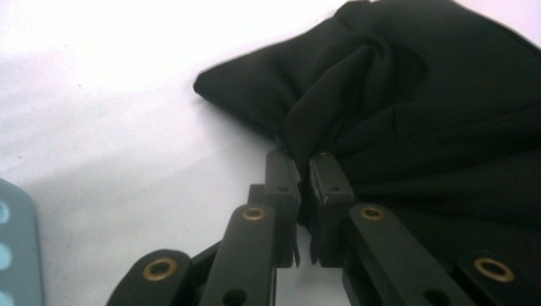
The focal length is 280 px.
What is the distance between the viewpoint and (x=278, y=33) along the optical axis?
0.17 meters

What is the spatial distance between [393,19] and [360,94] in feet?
0.23

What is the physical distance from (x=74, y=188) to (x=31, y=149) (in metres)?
0.03

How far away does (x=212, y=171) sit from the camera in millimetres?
129

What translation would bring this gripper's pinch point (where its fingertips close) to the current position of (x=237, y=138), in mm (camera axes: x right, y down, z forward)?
(-26, -15, 23)

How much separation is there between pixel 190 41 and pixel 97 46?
0.167ft

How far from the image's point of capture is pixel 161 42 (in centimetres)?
16.0

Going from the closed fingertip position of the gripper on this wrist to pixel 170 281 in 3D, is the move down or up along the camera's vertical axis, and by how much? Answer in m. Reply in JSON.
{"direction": "down", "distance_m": 0.017}

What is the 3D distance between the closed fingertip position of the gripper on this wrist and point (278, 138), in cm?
1.5

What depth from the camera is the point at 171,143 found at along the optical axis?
133mm

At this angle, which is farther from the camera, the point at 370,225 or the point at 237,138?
the point at 237,138

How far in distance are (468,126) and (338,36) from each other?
0.09 m

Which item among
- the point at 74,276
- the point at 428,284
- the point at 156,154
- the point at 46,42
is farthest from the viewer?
the point at 46,42

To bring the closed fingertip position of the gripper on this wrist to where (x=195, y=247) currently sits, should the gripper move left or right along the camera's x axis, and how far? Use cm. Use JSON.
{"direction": "left", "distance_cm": 4.0}

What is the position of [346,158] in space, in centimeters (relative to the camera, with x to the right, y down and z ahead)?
(3.3, 0.2, 12.1)

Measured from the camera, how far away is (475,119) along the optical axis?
13.7cm

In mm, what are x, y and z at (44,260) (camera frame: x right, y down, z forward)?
(-87, 41, 105)

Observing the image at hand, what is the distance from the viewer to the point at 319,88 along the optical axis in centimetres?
12.6

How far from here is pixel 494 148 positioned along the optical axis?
13.4 cm

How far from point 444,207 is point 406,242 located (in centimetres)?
6.8

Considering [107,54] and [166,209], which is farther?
[107,54]

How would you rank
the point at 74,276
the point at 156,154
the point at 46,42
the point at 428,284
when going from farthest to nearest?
the point at 46,42
the point at 156,154
the point at 74,276
the point at 428,284

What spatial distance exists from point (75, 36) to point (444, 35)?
0.22 metres

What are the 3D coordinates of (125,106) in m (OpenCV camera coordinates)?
(-0.073, -0.024, 0.139)

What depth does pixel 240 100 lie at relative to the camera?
13.2 centimetres

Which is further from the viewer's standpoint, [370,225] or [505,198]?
[505,198]

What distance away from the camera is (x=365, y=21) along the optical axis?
175 millimetres
